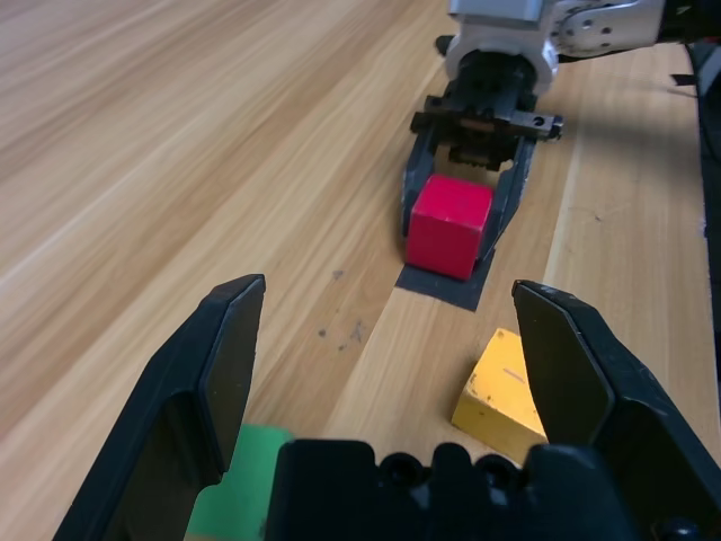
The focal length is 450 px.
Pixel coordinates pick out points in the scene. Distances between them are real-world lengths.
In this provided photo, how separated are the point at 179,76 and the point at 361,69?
0.184 meters

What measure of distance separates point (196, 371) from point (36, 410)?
0.656 feet

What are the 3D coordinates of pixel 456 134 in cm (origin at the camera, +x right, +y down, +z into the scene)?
(6.0, -8.8, 27.8)

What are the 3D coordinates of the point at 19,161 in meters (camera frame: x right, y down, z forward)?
(-0.277, -0.091, 0.357)

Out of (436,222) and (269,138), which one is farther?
(269,138)

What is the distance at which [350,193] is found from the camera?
0.323m

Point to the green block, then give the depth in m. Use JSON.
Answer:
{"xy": [232, 496], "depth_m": 0.154}

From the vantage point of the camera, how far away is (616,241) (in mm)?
285

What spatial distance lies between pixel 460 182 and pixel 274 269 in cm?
12.5

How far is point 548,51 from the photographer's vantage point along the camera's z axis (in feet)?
0.864

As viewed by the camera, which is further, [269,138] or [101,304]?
[269,138]

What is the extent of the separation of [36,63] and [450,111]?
474mm

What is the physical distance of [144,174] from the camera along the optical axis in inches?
13.47

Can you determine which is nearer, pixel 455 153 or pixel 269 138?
pixel 455 153

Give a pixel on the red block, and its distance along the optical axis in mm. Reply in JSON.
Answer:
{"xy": [448, 224], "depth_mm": 241}

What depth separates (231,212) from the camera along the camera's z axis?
1.022 ft

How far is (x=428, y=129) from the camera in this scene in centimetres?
27.7

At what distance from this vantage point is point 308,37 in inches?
19.69

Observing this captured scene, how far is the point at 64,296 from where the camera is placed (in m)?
0.266
